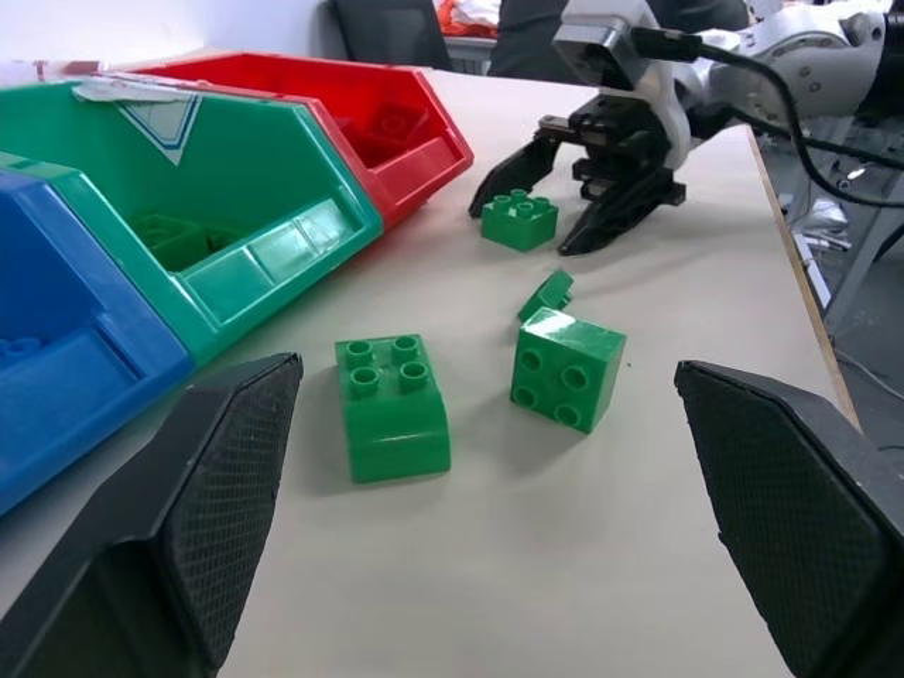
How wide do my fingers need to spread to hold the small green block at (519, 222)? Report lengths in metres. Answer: Probably around 0.043 m.
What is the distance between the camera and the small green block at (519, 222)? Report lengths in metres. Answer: About 0.302 m from the camera.
